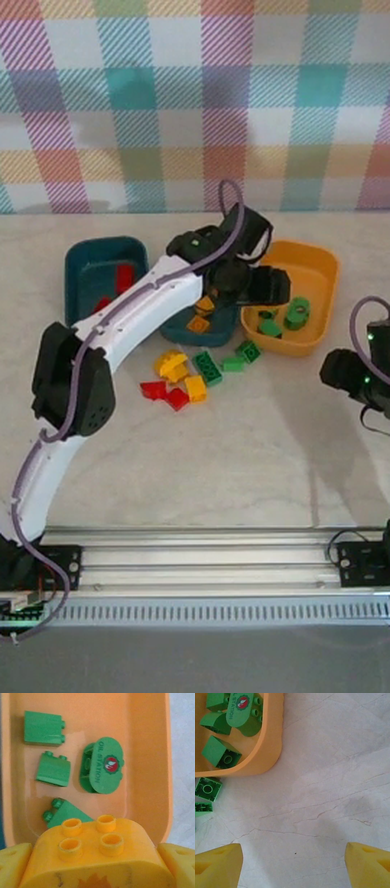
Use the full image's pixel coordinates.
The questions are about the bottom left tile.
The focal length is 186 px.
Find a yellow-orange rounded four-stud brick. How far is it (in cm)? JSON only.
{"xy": [97, 851], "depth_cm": 7.3}
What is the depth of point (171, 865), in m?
0.076
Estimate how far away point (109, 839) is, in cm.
7.5
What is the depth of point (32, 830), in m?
0.199
